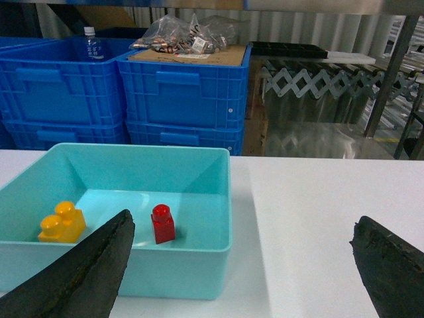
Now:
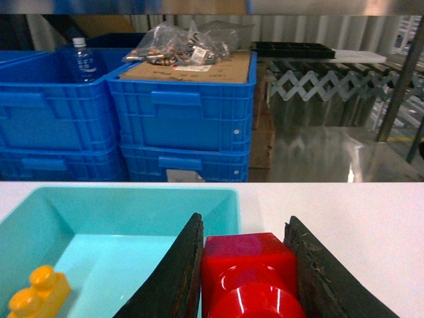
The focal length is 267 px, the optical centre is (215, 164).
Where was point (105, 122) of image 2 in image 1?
[113, 99]
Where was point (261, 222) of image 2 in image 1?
[249, 185]
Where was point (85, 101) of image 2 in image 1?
[97, 78]
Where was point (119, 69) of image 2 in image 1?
[127, 54]
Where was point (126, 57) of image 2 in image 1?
[133, 45]
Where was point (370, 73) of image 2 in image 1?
[360, 72]
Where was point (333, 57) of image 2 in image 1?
[326, 57]
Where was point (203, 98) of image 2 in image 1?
[202, 78]
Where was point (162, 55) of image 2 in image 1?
[166, 44]
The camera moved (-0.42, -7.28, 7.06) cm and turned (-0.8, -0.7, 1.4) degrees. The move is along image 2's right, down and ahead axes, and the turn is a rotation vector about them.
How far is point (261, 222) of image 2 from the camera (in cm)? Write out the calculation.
Same point in image 1: (249, 185)
Lens distortion: small
Without the rotation = (249, 185) rotated by (0.8, 0.7, -1.4) degrees = (253, 180)
Shift in y = 180 - 222 = -42 px
Pixels from centre = 180 - 164 = 16 px
Depth = (focal length · move down - pixels from centre · move ahead) / shift = (267 · (-7.28) - 16 · 7.06) / (-42) = (-1943.76 - 112.96) / (-42) = -2056.72 / (-42) = 49.0 cm
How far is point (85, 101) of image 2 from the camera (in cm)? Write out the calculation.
Same point in image 1: (97, 78)
Lens distortion: small
Without the rotation = (97, 78) rotated by (0.8, 0.7, -1.4) degrees = (98, 77)
Shift in y = 77 - 101 = -24 px
Pixels from centre = 77 - 164 = -87 px
Depth = (focal length · move down - pixels from centre · move ahead) / shift = (267 · (-7.28) - (-87) · 7.06) / (-24) = (-1943.76 - (-614.22)) / (-24) = -1329.54 / (-24) = 55.4 cm
